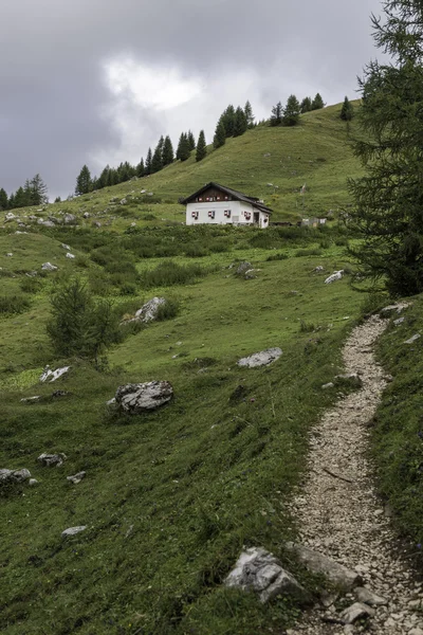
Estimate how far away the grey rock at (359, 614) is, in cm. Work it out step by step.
Opposite edges: (342, 621), (372, 608)
Actual size ≈ 37.9 cm
Apparent size = √((372 - 342)² + (621 - 608)²) = 33 px
Focal length ≈ 480 px
Distance = focal length × actual size / apparent size = 480 × 37.9 / 33 = 551.3 cm
